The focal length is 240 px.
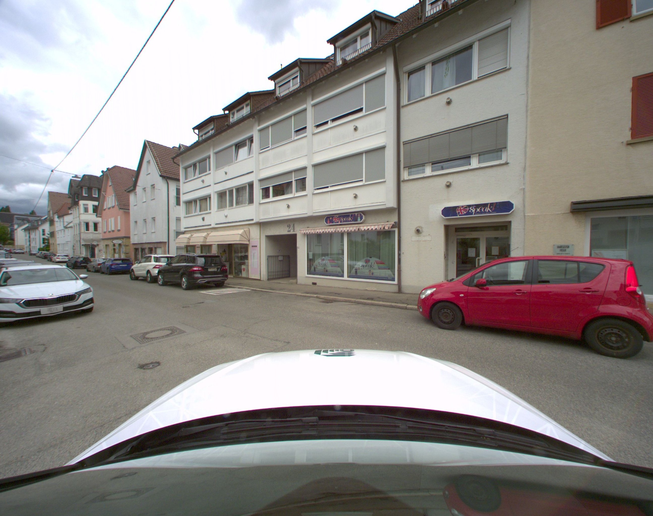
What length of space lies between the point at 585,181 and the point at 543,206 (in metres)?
1.01

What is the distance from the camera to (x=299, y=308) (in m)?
7.57

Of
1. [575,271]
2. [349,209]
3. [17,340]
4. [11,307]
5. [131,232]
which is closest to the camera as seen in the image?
[575,271]

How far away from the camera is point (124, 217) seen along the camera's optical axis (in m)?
30.2

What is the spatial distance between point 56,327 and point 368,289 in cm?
938

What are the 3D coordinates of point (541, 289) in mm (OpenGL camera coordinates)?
(3691, -563, -4283)

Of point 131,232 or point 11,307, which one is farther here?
point 131,232

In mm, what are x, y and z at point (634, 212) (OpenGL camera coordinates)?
(7547, 1083, -6067)

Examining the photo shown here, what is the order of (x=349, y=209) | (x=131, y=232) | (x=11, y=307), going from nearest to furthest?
(x=11, y=307), (x=349, y=209), (x=131, y=232)

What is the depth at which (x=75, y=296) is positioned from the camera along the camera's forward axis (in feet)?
21.8

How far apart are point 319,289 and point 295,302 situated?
9.15 ft

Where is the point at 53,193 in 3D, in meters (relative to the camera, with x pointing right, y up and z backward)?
(-77.94, 17.37, -68.52)

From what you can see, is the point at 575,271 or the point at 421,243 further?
the point at 421,243

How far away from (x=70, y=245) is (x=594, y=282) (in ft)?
256

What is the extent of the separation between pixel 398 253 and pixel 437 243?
1440 mm

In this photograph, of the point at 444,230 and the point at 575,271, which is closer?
the point at 575,271

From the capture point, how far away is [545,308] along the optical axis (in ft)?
13.9

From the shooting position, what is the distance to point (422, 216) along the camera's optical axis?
29.4 ft

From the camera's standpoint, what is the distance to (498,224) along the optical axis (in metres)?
8.72

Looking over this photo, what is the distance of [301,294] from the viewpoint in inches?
396

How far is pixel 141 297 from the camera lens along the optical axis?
32.2ft

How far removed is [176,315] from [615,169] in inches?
476

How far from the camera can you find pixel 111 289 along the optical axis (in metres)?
12.4
